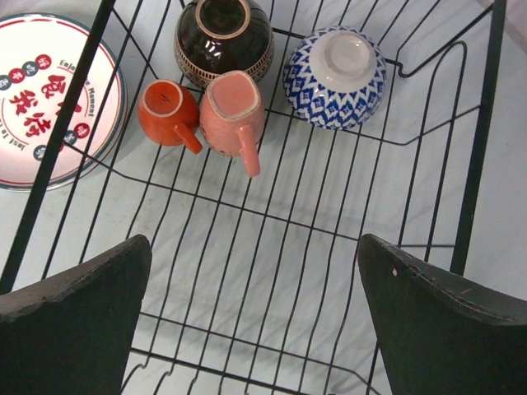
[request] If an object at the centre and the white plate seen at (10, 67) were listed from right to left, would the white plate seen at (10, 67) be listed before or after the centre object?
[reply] after
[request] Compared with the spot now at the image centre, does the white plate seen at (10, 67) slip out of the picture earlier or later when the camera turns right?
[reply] earlier
